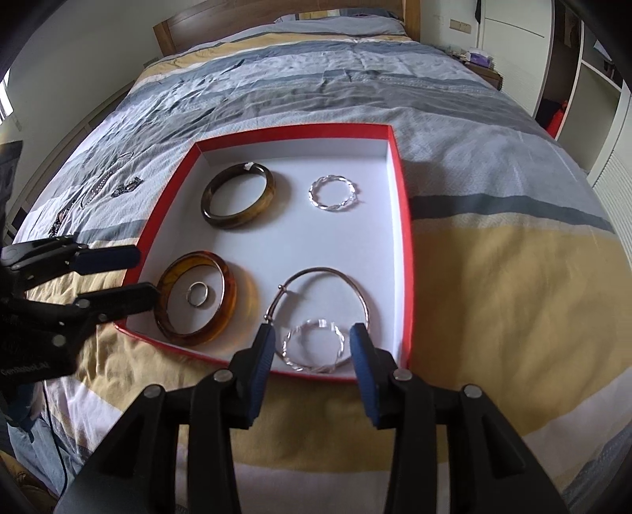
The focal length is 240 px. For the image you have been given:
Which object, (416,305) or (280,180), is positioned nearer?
(416,305)

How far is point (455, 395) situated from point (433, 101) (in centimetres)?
41.2

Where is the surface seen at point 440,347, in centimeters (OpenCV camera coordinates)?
(7.8, 4.9, 12.7)

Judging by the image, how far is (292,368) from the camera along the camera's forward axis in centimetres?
14.2

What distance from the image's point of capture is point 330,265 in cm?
17.2

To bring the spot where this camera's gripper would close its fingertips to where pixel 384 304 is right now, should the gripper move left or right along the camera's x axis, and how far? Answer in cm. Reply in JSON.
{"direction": "right", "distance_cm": 4.6}

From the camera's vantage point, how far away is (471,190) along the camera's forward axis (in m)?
0.179

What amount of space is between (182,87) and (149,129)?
0.376 meters

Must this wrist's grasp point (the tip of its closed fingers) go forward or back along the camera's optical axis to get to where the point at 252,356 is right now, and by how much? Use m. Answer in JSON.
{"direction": "back", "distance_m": 0.039}

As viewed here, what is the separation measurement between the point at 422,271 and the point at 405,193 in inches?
2.09

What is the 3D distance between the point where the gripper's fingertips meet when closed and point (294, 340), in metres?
0.028

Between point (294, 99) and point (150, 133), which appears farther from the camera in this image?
point (150, 133)

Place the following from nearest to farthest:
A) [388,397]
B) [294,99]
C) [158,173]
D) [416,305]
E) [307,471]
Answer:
1. [388,397]
2. [307,471]
3. [416,305]
4. [158,173]
5. [294,99]

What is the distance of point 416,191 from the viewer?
0.616 feet

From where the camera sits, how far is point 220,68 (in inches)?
25.73

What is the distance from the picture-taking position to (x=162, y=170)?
0.918 feet

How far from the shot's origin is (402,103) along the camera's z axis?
0.282 m

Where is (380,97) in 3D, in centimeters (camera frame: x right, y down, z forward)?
(10.5, -26.1, 29.9)

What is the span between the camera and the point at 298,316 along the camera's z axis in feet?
0.519

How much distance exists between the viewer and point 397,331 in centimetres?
14.2

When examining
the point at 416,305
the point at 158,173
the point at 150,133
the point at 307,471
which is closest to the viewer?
the point at 307,471

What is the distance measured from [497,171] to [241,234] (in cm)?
26.8

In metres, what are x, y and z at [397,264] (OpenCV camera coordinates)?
(0.059, -0.001, 0.160)

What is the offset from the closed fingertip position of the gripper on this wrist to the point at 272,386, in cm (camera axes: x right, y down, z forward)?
(-2.5, 3.5, 0.1)

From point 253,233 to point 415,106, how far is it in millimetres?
299

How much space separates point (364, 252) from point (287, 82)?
1.428ft

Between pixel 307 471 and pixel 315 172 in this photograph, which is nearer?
pixel 307 471
